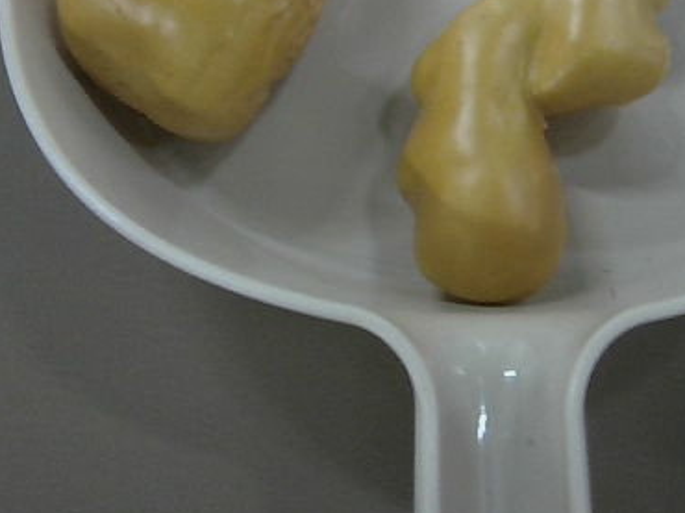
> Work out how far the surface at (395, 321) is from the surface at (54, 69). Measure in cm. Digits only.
9.7
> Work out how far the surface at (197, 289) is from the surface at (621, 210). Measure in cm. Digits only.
11.1
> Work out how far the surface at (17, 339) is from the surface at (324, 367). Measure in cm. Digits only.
7.9
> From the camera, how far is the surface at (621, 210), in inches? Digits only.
8.4
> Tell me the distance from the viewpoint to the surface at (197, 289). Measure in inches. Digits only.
9.0
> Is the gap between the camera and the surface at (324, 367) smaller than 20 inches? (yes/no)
Yes
